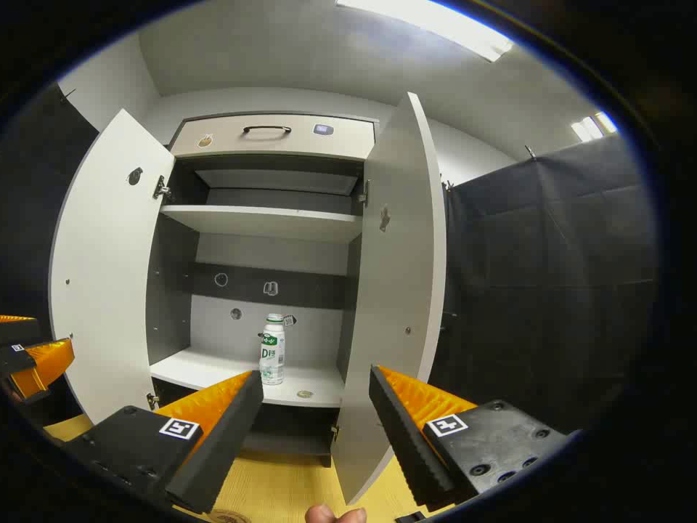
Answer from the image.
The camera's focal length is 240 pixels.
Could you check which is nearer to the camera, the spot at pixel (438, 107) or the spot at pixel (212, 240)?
the spot at pixel (212, 240)
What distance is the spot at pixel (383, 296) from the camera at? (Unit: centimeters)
32.2 centimetres
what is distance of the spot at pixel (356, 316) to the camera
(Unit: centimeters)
43.8 centimetres
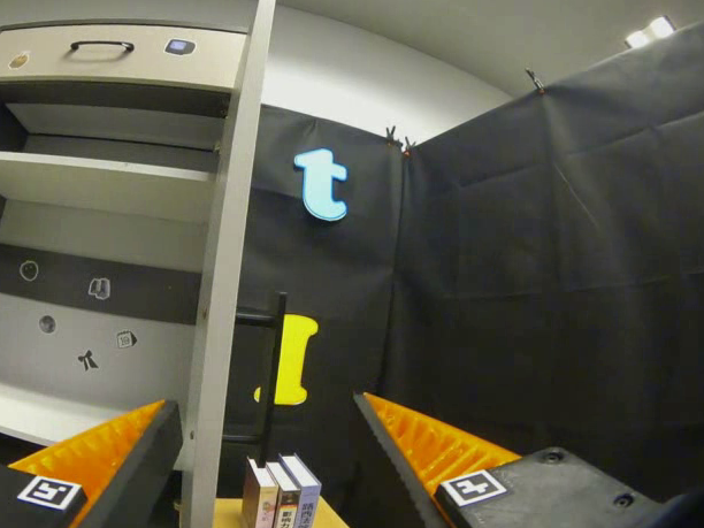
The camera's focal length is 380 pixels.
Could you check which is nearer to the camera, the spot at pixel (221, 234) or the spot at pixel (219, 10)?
the spot at pixel (221, 234)
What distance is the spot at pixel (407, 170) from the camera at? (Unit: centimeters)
145.5 centimetres
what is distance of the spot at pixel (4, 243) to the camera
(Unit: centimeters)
50.3 centimetres
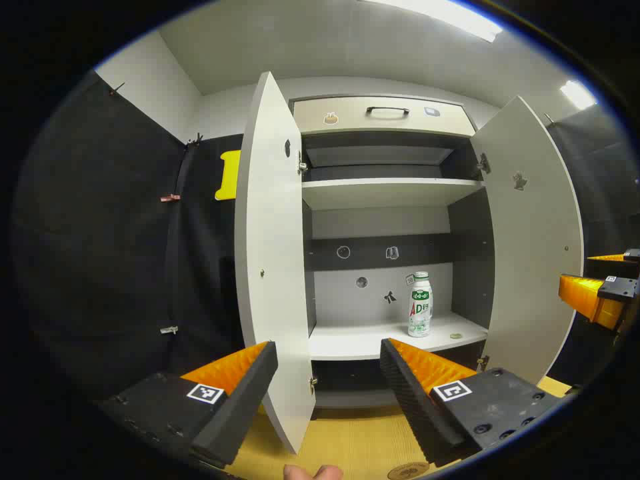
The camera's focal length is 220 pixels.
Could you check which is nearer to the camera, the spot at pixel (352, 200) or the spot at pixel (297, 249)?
the spot at pixel (297, 249)
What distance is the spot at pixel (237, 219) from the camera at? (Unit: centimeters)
21.1 centimetres
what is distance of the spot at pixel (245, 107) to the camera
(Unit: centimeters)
114.6 centimetres
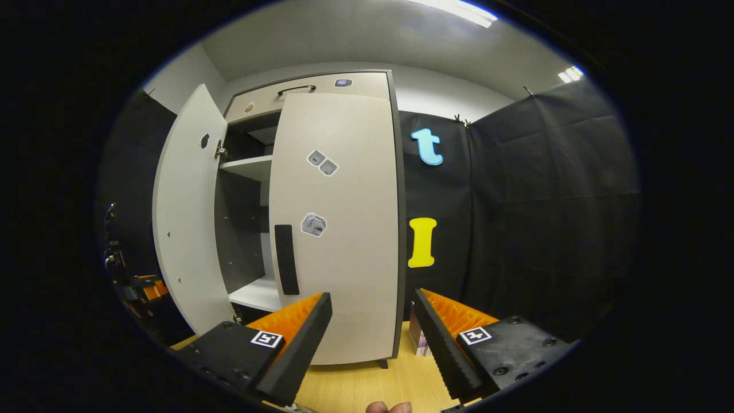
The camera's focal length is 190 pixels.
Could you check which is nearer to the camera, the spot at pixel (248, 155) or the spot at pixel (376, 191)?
the spot at pixel (376, 191)
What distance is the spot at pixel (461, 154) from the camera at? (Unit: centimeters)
112.7 centimetres
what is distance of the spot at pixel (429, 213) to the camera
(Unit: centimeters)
109.5 centimetres
